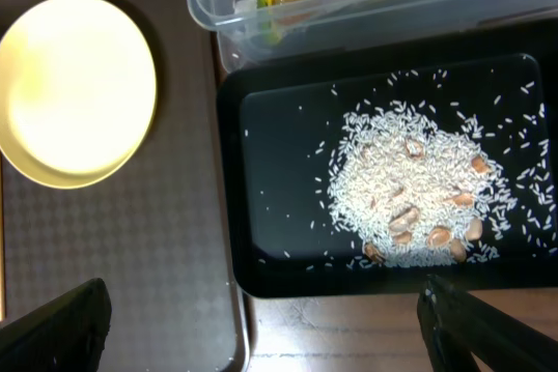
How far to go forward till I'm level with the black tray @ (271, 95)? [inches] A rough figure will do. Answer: For the fingertips to be even with the black tray @ (271, 95), the arm must advance 9 in.
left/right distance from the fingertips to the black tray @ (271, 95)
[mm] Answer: Relative to the jaws, the side-to-side position of the black tray @ (271, 95) is 11 mm to the right.
